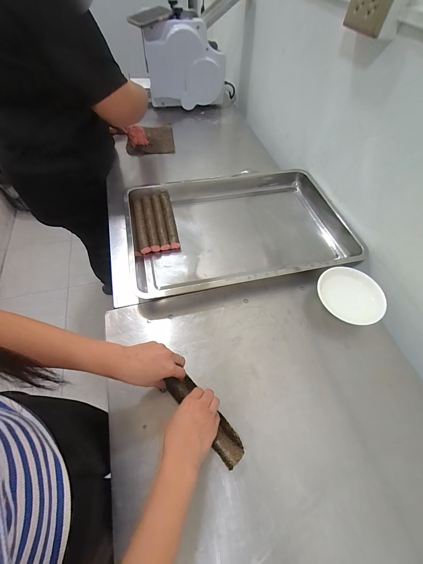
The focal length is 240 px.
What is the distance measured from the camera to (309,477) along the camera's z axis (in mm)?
403

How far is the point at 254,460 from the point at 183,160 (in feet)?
3.00

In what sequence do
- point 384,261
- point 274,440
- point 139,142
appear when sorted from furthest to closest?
point 139,142, point 384,261, point 274,440

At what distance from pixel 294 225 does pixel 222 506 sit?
64.3 cm

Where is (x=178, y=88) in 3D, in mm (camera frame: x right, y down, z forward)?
(-143, -833, 1048)

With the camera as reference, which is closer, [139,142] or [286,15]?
[286,15]

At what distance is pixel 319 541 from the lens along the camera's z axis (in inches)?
14.10

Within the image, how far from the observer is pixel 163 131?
953 mm

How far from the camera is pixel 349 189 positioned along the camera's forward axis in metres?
0.65

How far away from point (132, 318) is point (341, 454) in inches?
18.46

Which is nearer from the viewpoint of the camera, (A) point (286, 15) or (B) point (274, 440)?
(B) point (274, 440)

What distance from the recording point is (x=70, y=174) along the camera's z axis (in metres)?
0.74

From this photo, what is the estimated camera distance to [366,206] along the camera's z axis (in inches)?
24.14

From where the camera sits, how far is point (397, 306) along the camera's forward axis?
1.825ft

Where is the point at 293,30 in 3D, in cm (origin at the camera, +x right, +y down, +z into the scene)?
(22.8, -70.1, 67.9)

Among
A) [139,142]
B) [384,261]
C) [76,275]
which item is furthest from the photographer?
[76,275]

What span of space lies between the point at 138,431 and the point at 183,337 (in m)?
0.18

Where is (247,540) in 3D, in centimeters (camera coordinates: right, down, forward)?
(5.3, 37.9, 35.7)

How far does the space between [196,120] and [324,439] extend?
1.15m

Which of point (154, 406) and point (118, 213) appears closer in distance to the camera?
point (154, 406)

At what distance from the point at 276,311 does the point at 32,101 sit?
774mm

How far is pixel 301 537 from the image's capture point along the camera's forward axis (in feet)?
1.18

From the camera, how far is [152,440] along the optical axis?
0.42m
